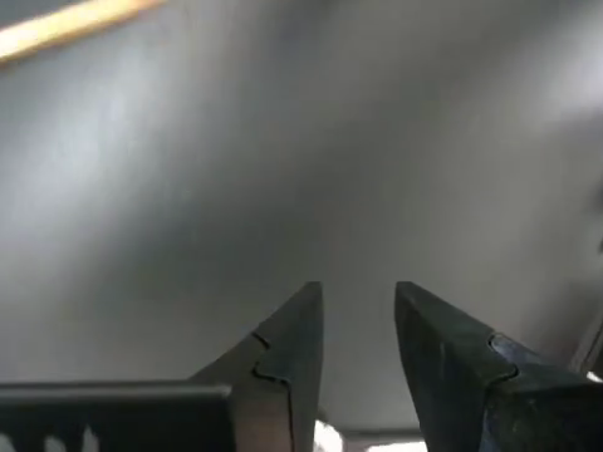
So how far away from us is pixel (496,157) in this picture? 25.7 cm
So how far away from us is pixel (359,212) in this picture? 22.9 cm
So how far away from us is pixel (400,319) in this picture? 9.8 cm
So how far away from us is pixel (406,211) in this picture? 23.8 cm
So how far away from us is pixel (529,428) in this picture? 4.8 cm
So how far away from us is pixel (356,263) in this picture? 22.9 cm
